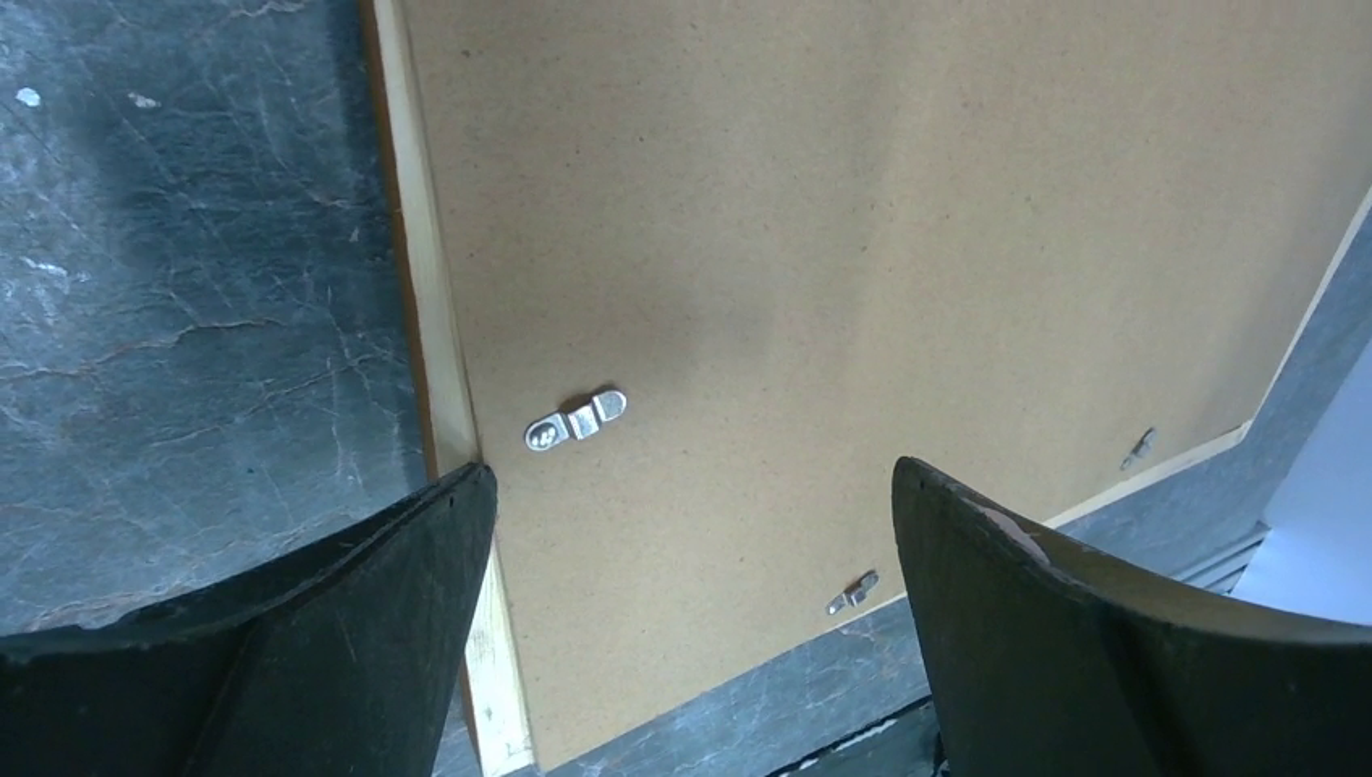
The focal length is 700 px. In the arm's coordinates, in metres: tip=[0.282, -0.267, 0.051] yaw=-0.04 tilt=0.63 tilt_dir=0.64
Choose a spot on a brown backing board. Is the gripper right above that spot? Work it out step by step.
Brown backing board: at (931, 230)
Where the gripper would land: (625, 414)
Gap right in the image ≈ 0.096 m
Gap up in the image ≈ 0.033 m
Image right, in the arm's axes = (cos(yaw), sin(yaw)) = (cos(-0.04), sin(-0.04)) = (0.999, -0.040)
Image up, in the arm's axes = (-sin(yaw), cos(yaw)) = (0.040, 0.999)
Move = gap right × image right + gap up × image up = 0.096 × (0.999, -0.040) + 0.033 × (0.040, 0.999) = (0.097, 0.029) m
New position = tip + move = (0.282, -0.267) + (0.097, 0.029) = (0.379, -0.238) m
Length of the move = √(0.097² + 0.029²) = 0.101 m
Lined up (within 0.02 m)? 0.101 ≥ 0.02, so no
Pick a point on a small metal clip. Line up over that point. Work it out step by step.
Small metal clip: at (555, 428)
Where the gripper would land: (625, 414)
Gap right in the image ≈ -0.018 m
Gap up in the image ≈ 0.002 m
Image right, in the arm's axes = (cos(yaw), sin(yaw)) = (cos(-0.04), sin(-0.04)) = (0.999, -0.040)
Image up, in the arm's axes = (-sin(yaw), cos(yaw)) = (0.040, 0.999)
Move = gap right × image right + gap up × image up = -0.018 × (0.999, -0.040) + 0.002 × (0.040, 0.999) = (-0.018, 0.003) m
New position = tip + move = (0.282, -0.267) + (-0.018, 0.003) = (0.264, -0.264) m
Length of the move = √((-0.018)² + 0.003²) = 0.018 m
Lined up before the move (within 0.02 m)? 0.018 < 0.02, so yes
